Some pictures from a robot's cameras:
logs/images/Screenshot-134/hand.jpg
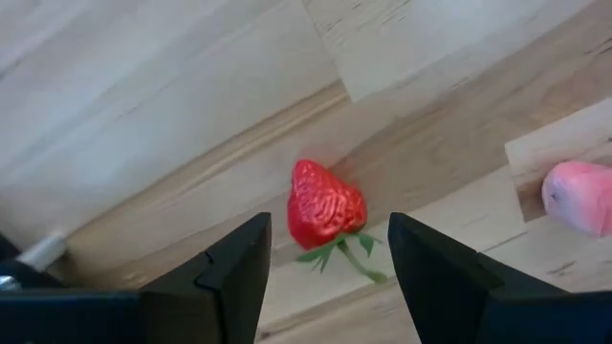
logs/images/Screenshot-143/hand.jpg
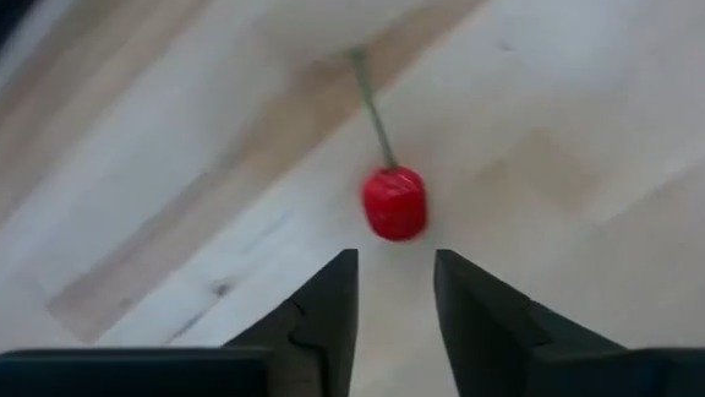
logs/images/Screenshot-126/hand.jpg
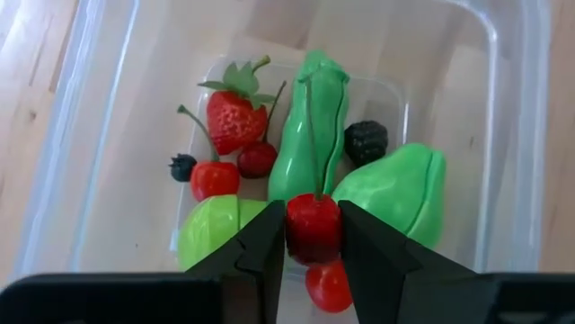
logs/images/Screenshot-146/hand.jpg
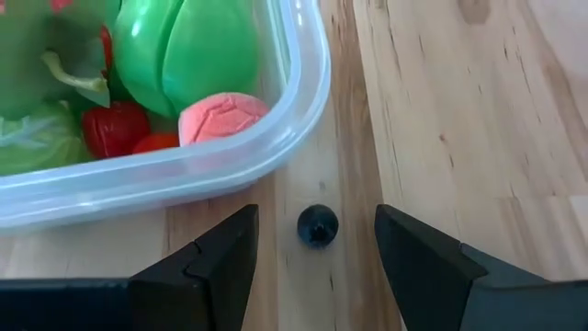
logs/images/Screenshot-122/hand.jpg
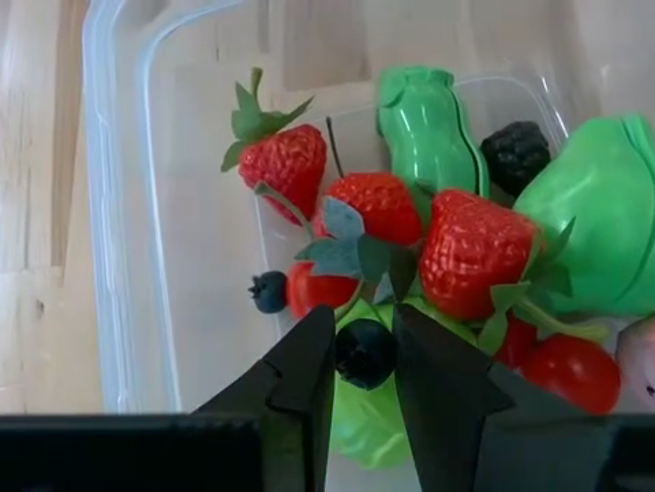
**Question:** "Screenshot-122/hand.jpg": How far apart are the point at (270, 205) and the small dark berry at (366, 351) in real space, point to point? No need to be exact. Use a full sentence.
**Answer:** The 3D distance between the point at (270, 205) and the small dark berry at (366, 351) comes to 87 mm.

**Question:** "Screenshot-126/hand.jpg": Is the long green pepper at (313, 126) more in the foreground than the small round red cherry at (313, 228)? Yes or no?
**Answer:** No

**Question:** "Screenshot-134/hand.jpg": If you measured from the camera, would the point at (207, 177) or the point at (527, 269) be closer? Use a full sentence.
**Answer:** Of the point at (207, 177) and the point at (527, 269), nearest the camera position is the point at (207, 177).

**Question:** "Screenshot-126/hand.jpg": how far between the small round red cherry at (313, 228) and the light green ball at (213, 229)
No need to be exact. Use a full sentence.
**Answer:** A string stretched from the small round red cherry at (313, 228) to the light green ball at (213, 229) would measure 56 mm.

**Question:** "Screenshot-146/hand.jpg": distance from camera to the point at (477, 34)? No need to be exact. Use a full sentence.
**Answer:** The camera is separated from the point at (477, 34) by 153 mm.

